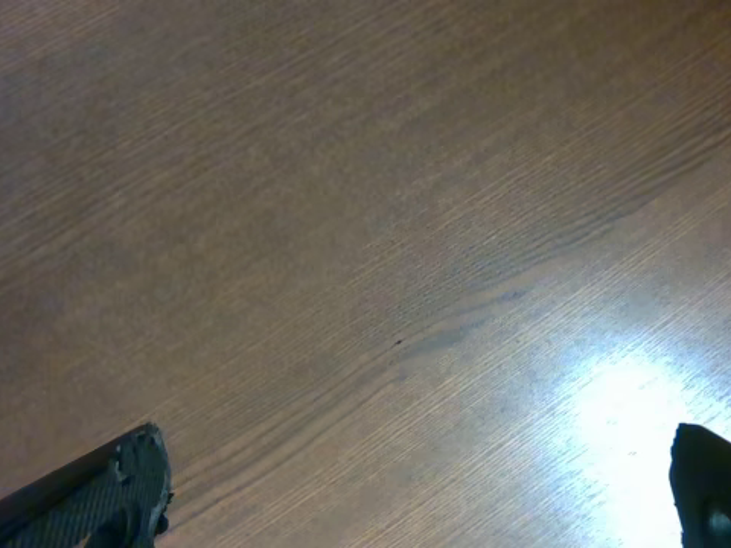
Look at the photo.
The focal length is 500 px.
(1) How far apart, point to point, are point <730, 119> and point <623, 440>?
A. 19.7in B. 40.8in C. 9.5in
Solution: C.
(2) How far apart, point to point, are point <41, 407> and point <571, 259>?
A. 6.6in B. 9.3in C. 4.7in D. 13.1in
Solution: D.
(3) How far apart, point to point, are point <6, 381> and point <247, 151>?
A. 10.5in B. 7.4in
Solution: B.
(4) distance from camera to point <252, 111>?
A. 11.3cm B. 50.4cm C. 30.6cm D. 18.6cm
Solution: C.
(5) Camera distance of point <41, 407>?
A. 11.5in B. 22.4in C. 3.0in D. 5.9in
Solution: A.
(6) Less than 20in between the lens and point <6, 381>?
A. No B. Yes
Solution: B.
